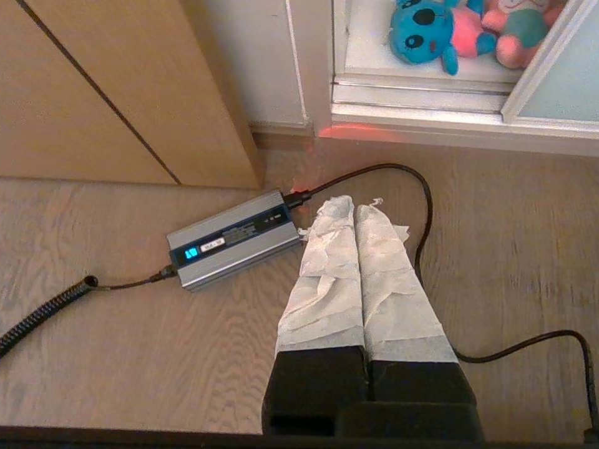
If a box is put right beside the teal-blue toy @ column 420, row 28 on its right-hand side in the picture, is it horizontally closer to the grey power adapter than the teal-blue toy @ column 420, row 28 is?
no

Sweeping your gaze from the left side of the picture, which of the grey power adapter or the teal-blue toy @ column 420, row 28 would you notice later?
the teal-blue toy

